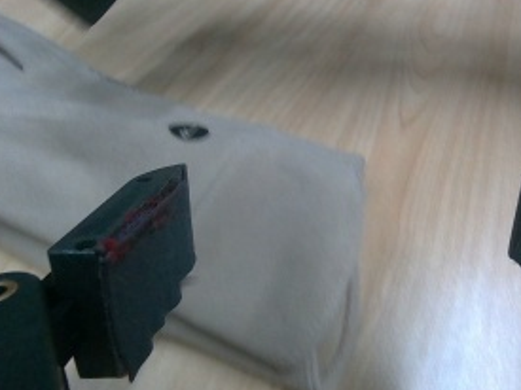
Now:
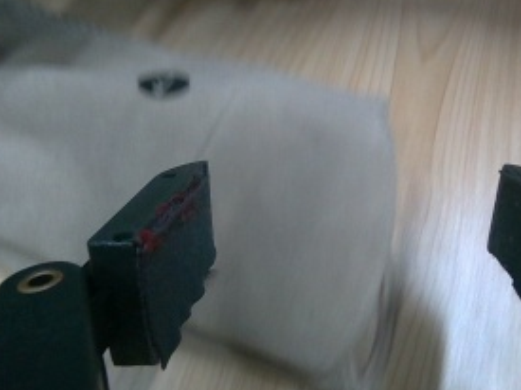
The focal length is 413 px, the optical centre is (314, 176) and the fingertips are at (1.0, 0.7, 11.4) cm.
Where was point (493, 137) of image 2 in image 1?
[455, 195]
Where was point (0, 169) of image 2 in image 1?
[55, 182]
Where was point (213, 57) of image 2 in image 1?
[228, 116]
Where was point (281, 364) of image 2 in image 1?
[255, 358]
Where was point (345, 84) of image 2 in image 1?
[334, 145]
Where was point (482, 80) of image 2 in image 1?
[450, 147]
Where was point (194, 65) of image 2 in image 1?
[213, 120]
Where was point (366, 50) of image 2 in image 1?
[354, 118]
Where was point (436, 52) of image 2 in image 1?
[415, 120]
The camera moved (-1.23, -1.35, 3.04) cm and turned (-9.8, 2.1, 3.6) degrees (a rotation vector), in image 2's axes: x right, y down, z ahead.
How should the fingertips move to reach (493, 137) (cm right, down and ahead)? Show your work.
In image 1: (455, 195)
Lens distortion: small
Without the rotation = (455, 195) rotated by (9.8, -2.1, -3.6) degrees = (438, 116)
Parallax in x = 438 - 493 = -55 px
Pixels from centre = 438 - 314 = 124 px
Depth = (focal length × move right - pixels from centre × move ahead) / parallax = (413 × (-1.23) - 124 × 3.04) / (-55) = (-507.99 - 376.96) / (-55) = -884.95 / (-55) = 16.1 cm
Right of the camera = (x - centre x) × depth / focal length = (493 - 314) × 16.1 / 413 = 7.0 cm
Down from the camera = (y - centre y) × depth / focal length = (137 - 176) × 16.1 / 413 = -1.5 cm
From the fingertips = (right, down, depth) - fingertips = (7.0, -1.5, 16.1) - (1.0, 0.7, 11.4) = (6.0, -2.2, 4.7) cm
Between the fingers? no
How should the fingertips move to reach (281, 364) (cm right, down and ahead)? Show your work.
In image 1: (255, 358)
Lens distortion: small
Without the rotation = (255, 358) rotated by (9.8, -2.1, -3.6) degrees = (252, 283)
Parallax in y = 283 - 364 = -81 px
Pixels from centre = 283 - 176 = 107 px
Depth = (focal length × move down - pixels from centre × move ahead) / parallax = (413 × (-1.35) - 107 × 3.04) / (-81) = (-557.55 - 325.28) / (-81) = -882.83 / (-81) = 10.9 cm
Right of the camera = (x - centre x) × depth / focal length = (281 - 314) × 10.9 / 413 = -0.9 cm
Down from the camera = (y - centre y) × depth / focal length = (364 - 176) × 10.9 / 413 = 5.0 cm
From the fingertips = (right, down, depth) - fingertips = (-0.9, 5.0, 10.9) - (1.0, 0.7, 11.4) = (-1.9, 4.3, -0.5) cm
Between the fingers? no
